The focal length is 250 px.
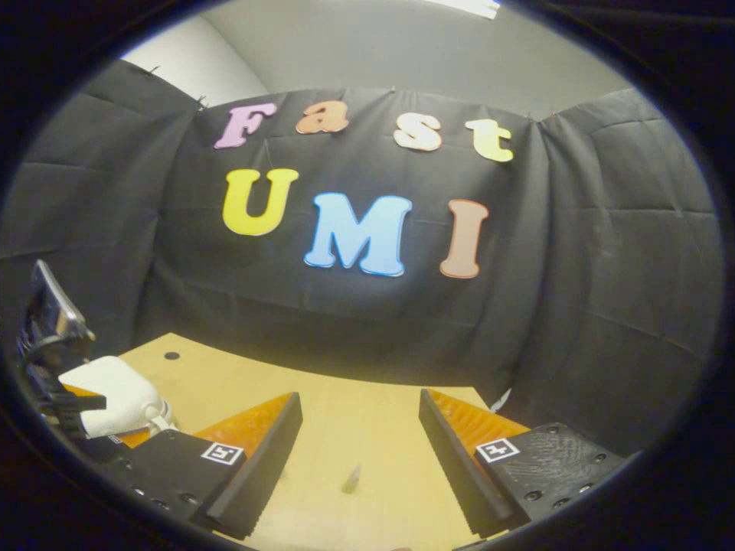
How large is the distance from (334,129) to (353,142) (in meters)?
0.137

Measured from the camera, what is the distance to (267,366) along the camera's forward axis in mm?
648

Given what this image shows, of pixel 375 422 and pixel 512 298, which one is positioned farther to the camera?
pixel 512 298

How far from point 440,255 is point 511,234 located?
30.5 cm

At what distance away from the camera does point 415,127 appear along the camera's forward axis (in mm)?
880

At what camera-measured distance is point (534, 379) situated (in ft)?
2.183

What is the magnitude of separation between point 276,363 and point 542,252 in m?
1.112

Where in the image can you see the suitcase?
(110, 394)

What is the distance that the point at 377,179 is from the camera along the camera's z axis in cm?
86.4

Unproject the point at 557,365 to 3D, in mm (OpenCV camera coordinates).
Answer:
(649, 335, 590)

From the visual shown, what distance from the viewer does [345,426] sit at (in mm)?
451

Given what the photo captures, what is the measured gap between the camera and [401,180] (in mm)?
859

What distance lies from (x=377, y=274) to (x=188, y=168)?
1077 millimetres

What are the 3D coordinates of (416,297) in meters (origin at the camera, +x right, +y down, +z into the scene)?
(0.167, 0.084, 0.825)

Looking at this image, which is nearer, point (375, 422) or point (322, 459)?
point (322, 459)

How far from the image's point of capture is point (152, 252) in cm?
80.8

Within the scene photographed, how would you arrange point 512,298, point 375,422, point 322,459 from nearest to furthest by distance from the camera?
point 322,459
point 375,422
point 512,298

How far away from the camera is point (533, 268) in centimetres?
76.8
